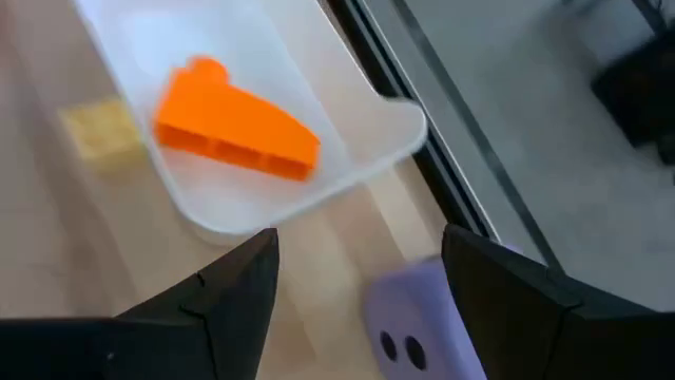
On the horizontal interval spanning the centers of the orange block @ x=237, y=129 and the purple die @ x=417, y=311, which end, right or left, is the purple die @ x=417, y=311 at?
Right.
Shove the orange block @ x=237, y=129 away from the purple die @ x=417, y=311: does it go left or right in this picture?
Left.
